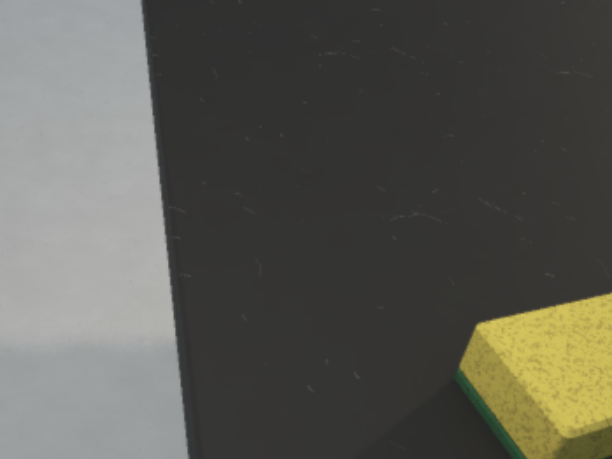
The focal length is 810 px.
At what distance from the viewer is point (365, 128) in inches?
19.52

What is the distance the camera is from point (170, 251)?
0.393 m

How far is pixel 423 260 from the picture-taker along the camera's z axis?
15.82 inches

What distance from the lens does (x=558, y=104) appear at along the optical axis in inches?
22.47

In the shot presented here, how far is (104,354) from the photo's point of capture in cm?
116.4

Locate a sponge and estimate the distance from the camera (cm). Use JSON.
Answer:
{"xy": [590, 384], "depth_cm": 30.3}

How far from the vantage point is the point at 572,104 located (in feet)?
1.885

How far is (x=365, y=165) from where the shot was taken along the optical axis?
0.463 m

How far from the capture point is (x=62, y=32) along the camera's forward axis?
192.2cm
